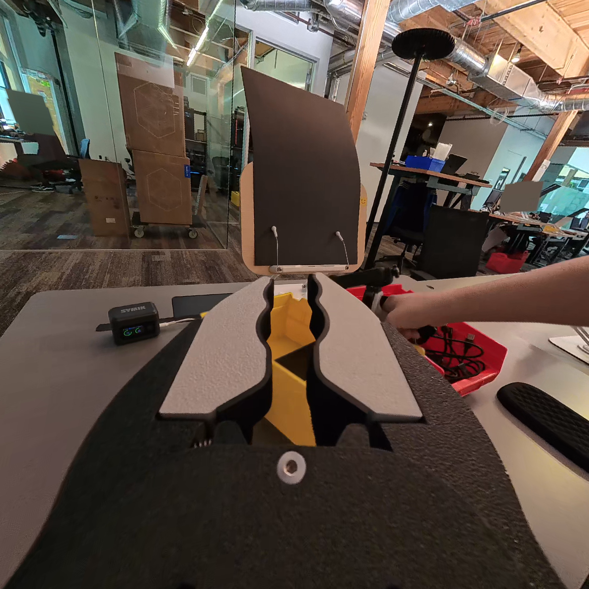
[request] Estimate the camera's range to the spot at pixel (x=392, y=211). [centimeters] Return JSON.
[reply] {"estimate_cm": 308.2}
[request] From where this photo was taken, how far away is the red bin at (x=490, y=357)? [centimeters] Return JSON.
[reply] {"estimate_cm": 51.6}
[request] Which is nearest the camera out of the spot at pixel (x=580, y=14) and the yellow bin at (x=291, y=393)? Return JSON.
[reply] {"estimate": "yellow bin at (x=291, y=393)"}
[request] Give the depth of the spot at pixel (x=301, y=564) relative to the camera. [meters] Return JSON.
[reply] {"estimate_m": 0.038}
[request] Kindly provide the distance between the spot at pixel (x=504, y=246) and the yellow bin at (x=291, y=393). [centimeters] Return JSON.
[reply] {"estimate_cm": 583.2}
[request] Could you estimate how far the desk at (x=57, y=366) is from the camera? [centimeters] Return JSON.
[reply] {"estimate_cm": 39.8}
